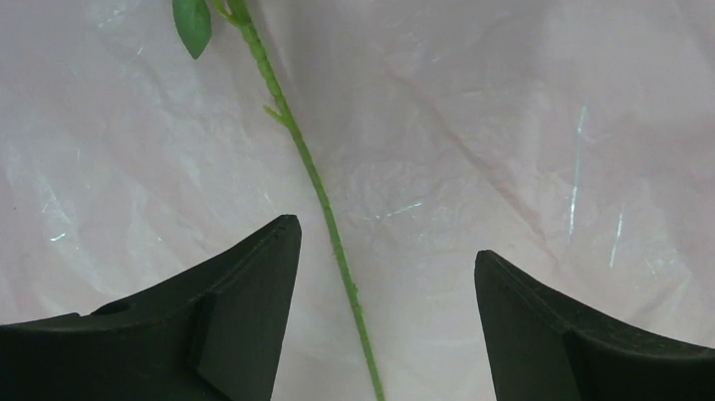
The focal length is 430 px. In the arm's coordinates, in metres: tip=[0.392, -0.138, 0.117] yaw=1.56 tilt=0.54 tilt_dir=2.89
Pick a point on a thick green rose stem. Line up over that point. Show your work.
Thick green rose stem: pixel (239, 18)
Spot straight below the gripper: (358, 172)
Error right in the picture ≈ -0.055 m
Error up in the picture ≈ 0.079 m
Picture right, in the arm's axes = (cos(yaw), sin(yaw)) = (cos(1.56), sin(1.56)) = (0.011, 1.000)
Picture up, in the arm's axes = (-sin(yaw), cos(yaw)) = (-1.000, 0.011)
Move = error right × picture right + error up × picture up = -0.055 × (0.011, 1.000) + 0.079 × (-1.000, 0.011) = (-0.080, -0.054) m
New position = tip + move = (0.392, -0.138) + (-0.080, -0.054) = (0.312, -0.192) m
Length of the move = √((-0.080)² + (-0.054)²) = 0.097 m
Lined up before moving (within 0.02 m)? 0.097 ≥ 0.02, so no
